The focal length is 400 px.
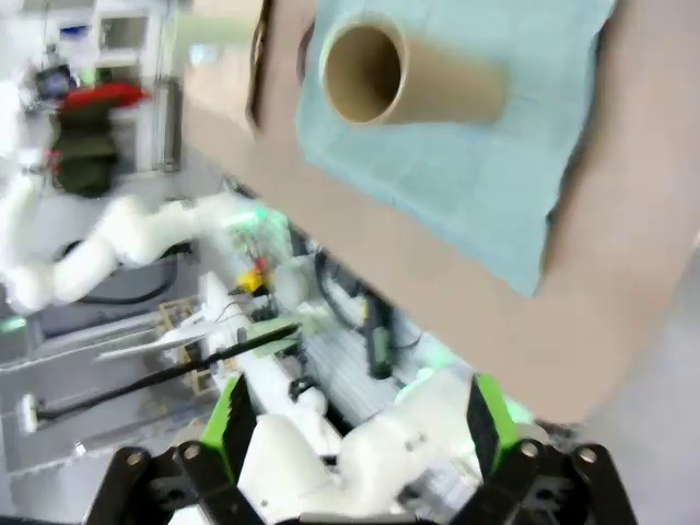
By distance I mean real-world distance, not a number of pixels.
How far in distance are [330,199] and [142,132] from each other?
4.018m

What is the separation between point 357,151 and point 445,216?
0.157 meters

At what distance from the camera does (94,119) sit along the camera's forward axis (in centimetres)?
313.2

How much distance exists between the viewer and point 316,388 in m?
1.038

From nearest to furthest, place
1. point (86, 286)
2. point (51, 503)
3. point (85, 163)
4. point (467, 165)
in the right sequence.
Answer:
point (467, 165) → point (86, 286) → point (51, 503) → point (85, 163)

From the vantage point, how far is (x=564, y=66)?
0.904 ft

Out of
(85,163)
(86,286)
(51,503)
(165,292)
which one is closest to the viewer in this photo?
(86,286)

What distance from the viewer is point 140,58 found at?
10.357 ft

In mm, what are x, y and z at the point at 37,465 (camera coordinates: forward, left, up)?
(2476, 2926, -1784)

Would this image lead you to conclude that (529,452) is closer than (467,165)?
Yes

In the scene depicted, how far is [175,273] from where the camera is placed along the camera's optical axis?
4.887m

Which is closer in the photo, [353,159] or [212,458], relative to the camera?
[212,458]

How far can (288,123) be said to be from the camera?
0.627 m

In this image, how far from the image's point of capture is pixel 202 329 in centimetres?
112.9

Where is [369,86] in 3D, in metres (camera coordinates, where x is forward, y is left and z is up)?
(0.306, -0.012, 0.154)

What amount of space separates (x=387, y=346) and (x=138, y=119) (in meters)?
4.007

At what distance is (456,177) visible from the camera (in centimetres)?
40.0

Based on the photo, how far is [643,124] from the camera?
24.6 centimetres

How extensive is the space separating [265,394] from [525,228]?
108.6cm

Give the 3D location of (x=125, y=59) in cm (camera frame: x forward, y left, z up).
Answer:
(304.3, 226.2, 208.7)

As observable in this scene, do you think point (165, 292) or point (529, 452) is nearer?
point (529, 452)

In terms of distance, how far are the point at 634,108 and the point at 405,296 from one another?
35.4cm

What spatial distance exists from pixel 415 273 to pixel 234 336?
3.065ft
